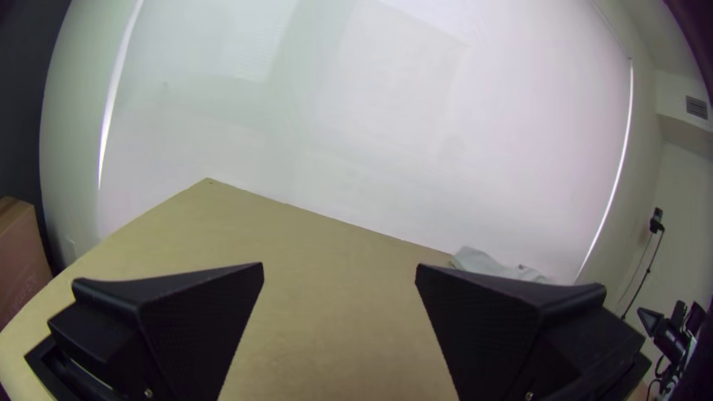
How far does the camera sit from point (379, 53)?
479 millimetres

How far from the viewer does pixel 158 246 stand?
0.268 m

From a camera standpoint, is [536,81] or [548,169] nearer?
[536,81]

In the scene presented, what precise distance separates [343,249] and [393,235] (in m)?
0.195

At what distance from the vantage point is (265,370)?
18.1cm

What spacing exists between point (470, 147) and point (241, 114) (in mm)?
535

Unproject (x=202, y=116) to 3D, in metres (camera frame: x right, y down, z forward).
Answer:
(-0.312, -0.198, 0.498)

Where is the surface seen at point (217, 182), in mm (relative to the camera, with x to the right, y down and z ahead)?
(-281, -49, 543)

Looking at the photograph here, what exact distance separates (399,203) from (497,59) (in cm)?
45.6

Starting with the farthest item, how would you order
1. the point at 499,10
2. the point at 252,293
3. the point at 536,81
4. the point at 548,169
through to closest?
the point at 548,169
the point at 536,81
the point at 499,10
the point at 252,293

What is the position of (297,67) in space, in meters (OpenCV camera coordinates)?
(-0.090, -0.288, 0.482)

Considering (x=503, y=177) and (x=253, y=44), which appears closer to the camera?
(x=253, y=44)

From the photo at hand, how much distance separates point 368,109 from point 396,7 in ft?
0.847

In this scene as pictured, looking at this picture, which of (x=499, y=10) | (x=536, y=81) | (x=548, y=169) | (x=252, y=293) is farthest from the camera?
(x=548, y=169)

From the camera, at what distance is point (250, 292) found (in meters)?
0.092

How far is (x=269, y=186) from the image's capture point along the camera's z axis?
55.8 cm

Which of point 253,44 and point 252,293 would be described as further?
point 253,44

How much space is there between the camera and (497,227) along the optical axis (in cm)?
62.6

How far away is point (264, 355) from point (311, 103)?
469 mm

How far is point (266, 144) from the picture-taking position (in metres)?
0.530

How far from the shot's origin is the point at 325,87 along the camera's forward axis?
500 millimetres

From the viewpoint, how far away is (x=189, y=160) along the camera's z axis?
525 millimetres

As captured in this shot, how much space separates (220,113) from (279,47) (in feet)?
0.634
